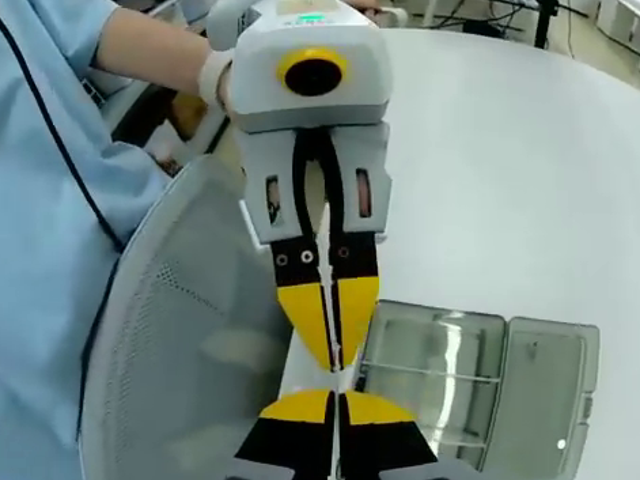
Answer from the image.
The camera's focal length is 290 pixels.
- Range to the box at x=538, y=393? Round it.
- 17cm
- Estimate the distance between the camera and point x=446, y=409. Round it.
- 21cm
- Depth estimate for point x=212, y=242, please. Round it.
- 26cm
- What's the depth of point x=212, y=252 in this frame? Round it.
- 26cm
